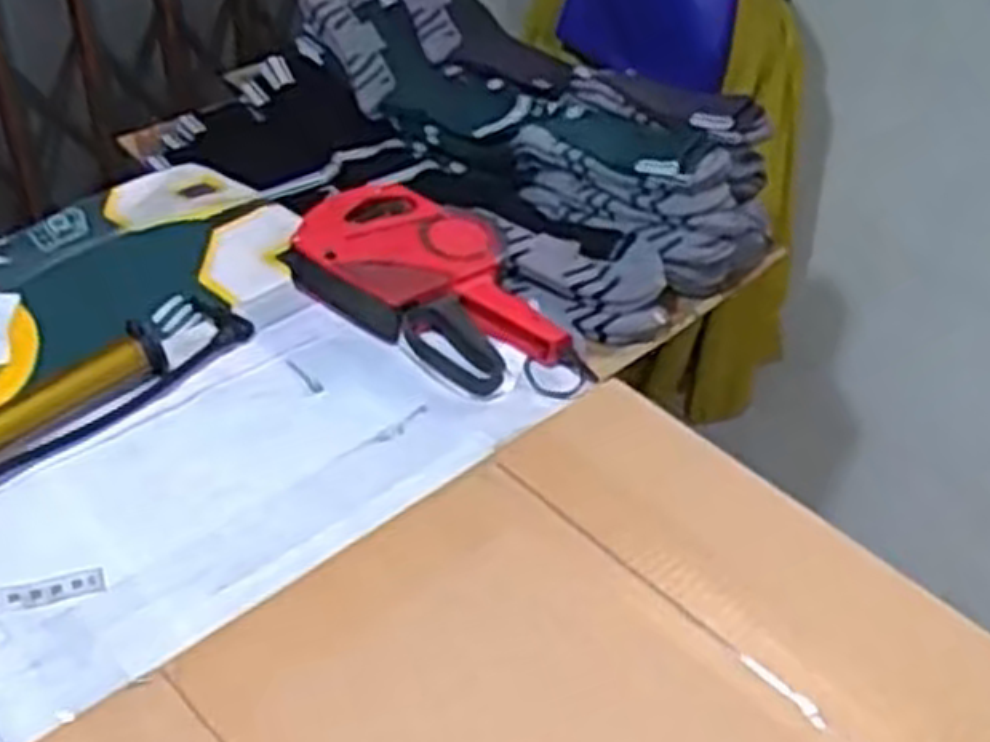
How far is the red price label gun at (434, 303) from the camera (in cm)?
93.4
